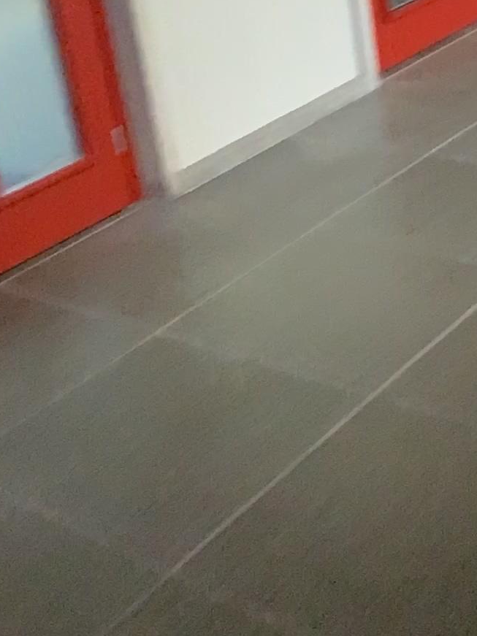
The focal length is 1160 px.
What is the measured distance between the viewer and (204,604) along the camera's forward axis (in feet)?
7.08

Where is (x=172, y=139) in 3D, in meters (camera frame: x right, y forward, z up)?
(-0.23, 3.99, 0.62)

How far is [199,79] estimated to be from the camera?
406 centimetres

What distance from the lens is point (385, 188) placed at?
3766 mm

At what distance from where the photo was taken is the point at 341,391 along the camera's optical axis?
273 cm

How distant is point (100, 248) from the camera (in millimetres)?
3687

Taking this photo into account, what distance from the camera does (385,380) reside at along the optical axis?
8.99 ft

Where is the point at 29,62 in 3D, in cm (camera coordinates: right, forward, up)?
(-66, 361, 80)

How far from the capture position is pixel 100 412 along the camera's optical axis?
280cm

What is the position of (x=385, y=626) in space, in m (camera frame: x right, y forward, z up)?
(0.25, 2.04, -0.51)

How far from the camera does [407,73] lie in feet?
15.8

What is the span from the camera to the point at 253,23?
4239mm
